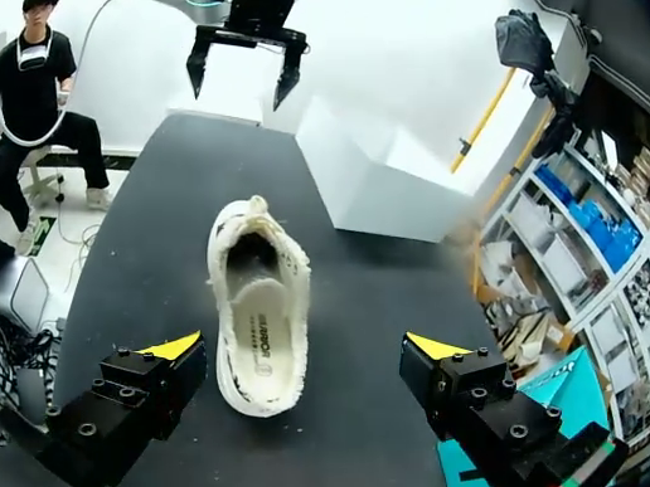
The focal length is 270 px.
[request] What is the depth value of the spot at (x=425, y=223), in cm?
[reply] Approximately 52 cm
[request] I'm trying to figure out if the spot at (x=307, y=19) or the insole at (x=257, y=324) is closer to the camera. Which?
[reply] The insole at (x=257, y=324)
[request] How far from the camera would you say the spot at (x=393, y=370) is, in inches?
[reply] Approximately 12 in
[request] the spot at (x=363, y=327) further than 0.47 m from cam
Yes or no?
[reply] No
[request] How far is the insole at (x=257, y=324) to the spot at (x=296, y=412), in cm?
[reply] Approximately 10 cm
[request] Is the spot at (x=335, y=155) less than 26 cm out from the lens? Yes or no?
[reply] No
